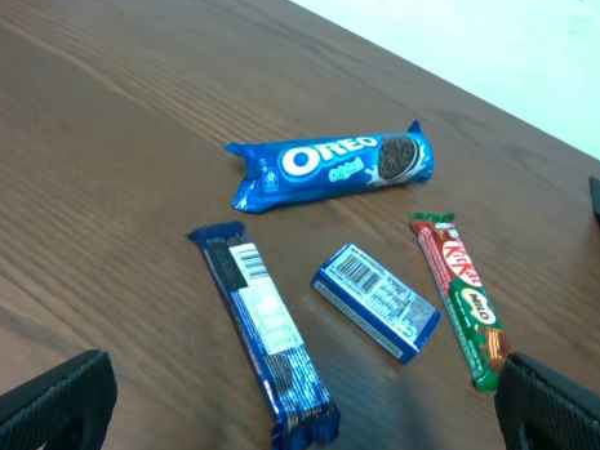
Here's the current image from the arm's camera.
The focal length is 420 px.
Is the surface at (378, 124) located more distant from the camera compared to the surface at (30, 176)?
yes

Is the surface at (231, 178) located more distant from the camera compared to the surface at (336, 423)?
yes

Is the surface at (456, 110) located more distant from the camera compared to the surface at (454, 283)?
yes

Tell me the distance from the viewpoint to the surface at (500, 161).
46 centimetres

how far is the surface at (231, 178) from the surface at (500, 161) in real life
31 centimetres

Tell me the distance between the surface at (454, 283) and the surface at (456, 110).
30 centimetres

